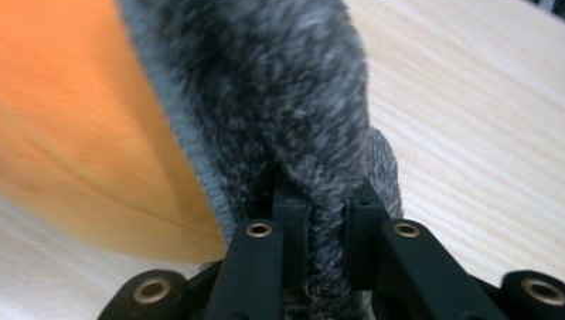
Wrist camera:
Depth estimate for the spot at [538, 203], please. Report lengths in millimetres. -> Around 213 millimetres.
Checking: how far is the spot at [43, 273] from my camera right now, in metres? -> Roughly 0.143 metres.
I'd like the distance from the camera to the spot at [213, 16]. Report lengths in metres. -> Estimated at 0.076 metres.
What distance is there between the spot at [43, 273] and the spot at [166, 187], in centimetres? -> I get 6.6 centimetres.
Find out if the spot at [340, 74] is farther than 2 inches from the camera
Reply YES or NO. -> YES
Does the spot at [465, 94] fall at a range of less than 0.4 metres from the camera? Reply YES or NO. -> YES
